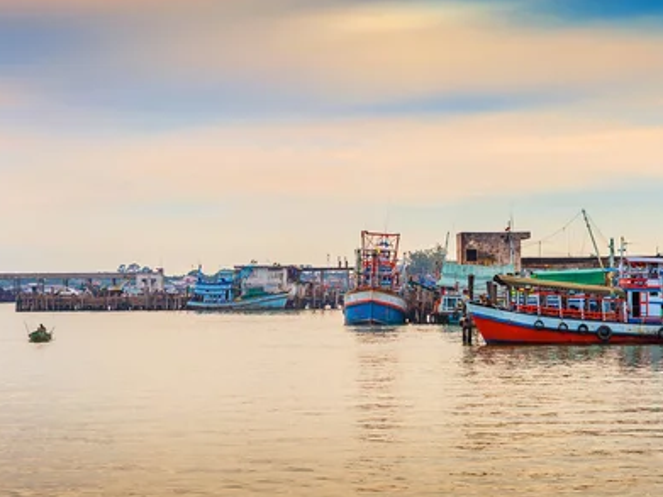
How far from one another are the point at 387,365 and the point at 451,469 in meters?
39.5

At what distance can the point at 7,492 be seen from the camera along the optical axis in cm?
3240

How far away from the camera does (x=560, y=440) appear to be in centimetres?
3969

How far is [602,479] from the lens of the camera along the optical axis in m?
32.8

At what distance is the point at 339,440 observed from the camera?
134ft

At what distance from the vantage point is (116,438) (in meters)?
41.9

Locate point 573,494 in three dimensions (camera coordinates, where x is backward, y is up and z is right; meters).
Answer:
(-31.05, -5.55, 5.47)

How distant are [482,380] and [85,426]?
2196 centimetres

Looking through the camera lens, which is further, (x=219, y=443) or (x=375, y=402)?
(x=375, y=402)

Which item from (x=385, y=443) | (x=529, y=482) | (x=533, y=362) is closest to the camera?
(x=529, y=482)

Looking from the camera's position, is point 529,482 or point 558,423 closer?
point 529,482

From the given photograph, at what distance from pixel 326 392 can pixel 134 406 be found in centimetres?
883

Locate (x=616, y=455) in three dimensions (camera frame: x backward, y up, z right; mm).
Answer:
(-36633, -5510, 7587)

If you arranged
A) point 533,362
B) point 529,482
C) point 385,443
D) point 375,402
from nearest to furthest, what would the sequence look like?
1. point 529,482
2. point 385,443
3. point 375,402
4. point 533,362

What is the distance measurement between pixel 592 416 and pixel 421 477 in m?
13.6

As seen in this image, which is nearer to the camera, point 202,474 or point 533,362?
point 202,474

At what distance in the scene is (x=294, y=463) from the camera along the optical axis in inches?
1413

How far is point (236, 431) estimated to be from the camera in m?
43.0

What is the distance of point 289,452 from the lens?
3811cm

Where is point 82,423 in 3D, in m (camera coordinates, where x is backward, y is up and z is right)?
(-46.31, -5.89, -8.41)

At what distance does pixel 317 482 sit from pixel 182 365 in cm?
4445

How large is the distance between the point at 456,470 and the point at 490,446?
418 cm

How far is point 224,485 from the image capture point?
3270cm
